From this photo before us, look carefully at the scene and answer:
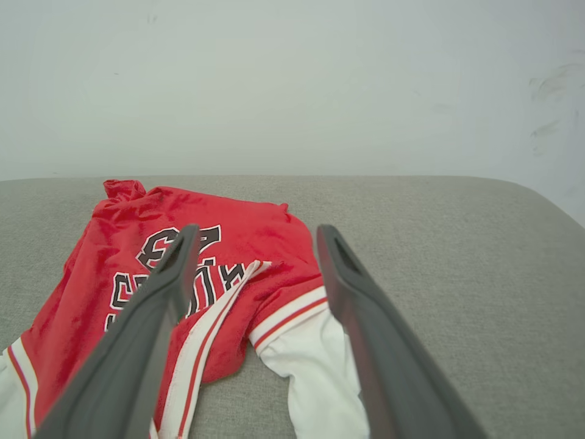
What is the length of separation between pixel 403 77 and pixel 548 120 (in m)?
0.300

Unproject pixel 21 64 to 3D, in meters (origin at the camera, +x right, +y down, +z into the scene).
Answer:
(-0.583, -0.336, 0.551)

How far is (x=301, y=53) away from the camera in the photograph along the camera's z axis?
0.548m

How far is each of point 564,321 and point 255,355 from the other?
10.80 inches

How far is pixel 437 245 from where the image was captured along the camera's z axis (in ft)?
1.158

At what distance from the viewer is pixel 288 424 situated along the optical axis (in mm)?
209

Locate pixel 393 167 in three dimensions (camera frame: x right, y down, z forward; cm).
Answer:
(21.6, -11.3, 67.1)

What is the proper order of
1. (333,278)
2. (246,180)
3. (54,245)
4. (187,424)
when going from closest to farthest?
(333,278), (187,424), (54,245), (246,180)

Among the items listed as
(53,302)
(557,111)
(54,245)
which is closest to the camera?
(53,302)

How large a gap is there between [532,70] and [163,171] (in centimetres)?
76.6

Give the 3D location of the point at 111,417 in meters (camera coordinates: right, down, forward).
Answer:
(-0.032, 0.036, 0.049)

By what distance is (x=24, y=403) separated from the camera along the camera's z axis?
201mm

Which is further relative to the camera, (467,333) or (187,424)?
(467,333)

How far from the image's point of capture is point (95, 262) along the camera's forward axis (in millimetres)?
288

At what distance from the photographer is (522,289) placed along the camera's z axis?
1.013 ft

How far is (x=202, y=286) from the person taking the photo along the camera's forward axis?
0.880 feet

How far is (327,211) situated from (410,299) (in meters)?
0.153

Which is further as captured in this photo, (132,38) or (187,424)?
(132,38)

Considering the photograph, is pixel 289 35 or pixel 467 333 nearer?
pixel 467 333

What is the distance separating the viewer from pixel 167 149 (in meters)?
0.655

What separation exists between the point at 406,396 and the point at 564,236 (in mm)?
443

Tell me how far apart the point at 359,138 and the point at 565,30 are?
14.87 inches

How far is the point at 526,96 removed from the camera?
589 mm
